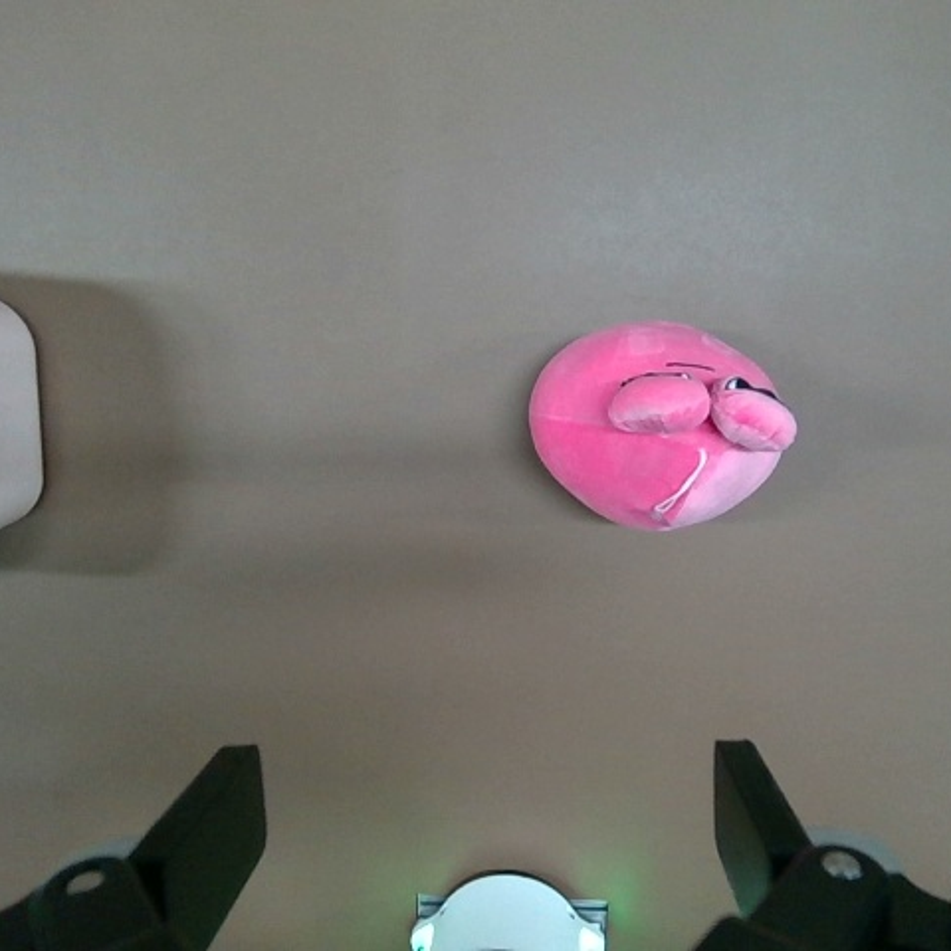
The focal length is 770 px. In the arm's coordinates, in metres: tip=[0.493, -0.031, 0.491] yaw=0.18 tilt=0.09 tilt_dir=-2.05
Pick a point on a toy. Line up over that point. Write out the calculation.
Toy: at (656, 426)
Where the gripper would land: (551, 454)
Gap right in the picture ≈ 0.066 m
Gap up in the picture ≈ 0.032 m
Picture right, in the arm's axes = (cos(yaw), sin(yaw)) = (cos(0.18), sin(0.18)) = (0.984, 0.179)
Picture up, in the arm's axes = (-sin(yaw), cos(yaw)) = (-0.179, 0.984)
Move = gap right × picture right + gap up × picture up = 0.066 × (0.984, 0.179) + 0.032 × (-0.179, 0.984) = (0.059, 0.043) m
Goal = tip + move = (0.493, -0.031) + (0.059, 0.043) = (0.552, 0.012) m
Length of the move = √(0.059² + 0.043²) = 0.073 m
Lined up before moving (within 0.02 m)? 0.073 ≥ 0.02, so no
